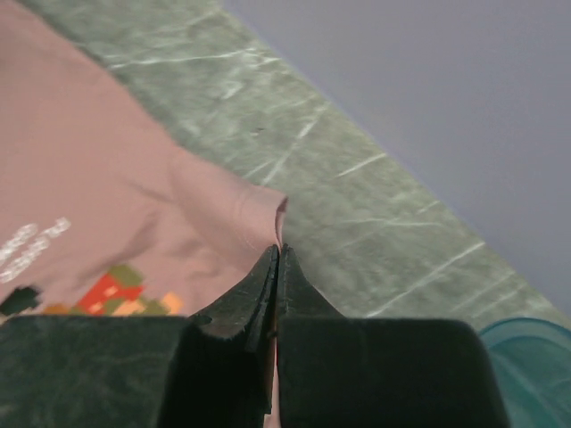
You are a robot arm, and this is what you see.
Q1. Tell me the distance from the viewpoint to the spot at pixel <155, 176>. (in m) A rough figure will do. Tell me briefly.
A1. Close to 0.39 metres.

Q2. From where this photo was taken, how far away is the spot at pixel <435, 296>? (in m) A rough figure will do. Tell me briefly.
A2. Looks like 0.38 metres.

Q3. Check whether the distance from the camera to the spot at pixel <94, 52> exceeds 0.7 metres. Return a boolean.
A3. false

